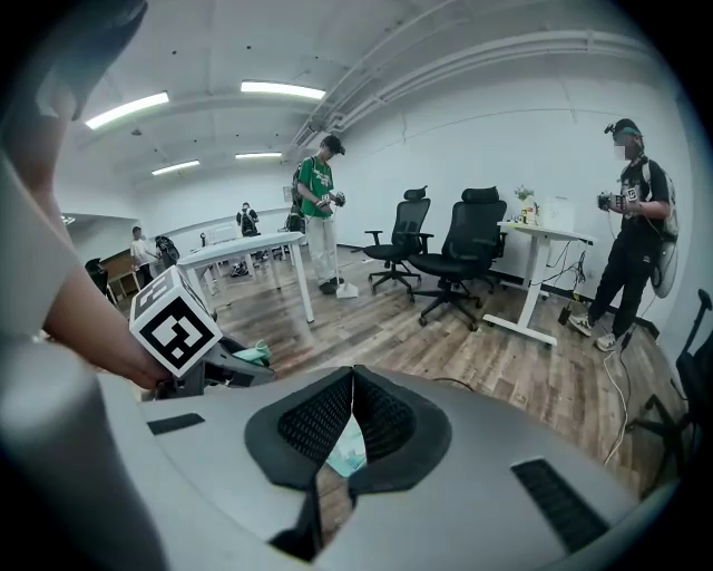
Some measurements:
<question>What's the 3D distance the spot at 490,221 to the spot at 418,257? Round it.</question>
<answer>About 0.7 metres.</answer>
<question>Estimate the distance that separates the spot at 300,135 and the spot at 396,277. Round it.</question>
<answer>About 3.8 metres.</answer>
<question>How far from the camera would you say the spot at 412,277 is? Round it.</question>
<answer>About 2.1 metres.</answer>
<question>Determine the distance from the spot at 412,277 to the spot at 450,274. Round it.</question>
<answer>About 1.1 metres.</answer>
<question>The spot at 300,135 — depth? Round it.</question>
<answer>About 2.9 metres.</answer>
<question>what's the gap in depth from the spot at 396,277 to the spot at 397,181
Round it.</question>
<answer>About 0.8 metres.</answer>
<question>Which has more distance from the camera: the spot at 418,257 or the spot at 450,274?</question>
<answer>The spot at 418,257.</answer>
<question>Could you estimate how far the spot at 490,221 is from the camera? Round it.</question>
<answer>About 1.1 metres.</answer>
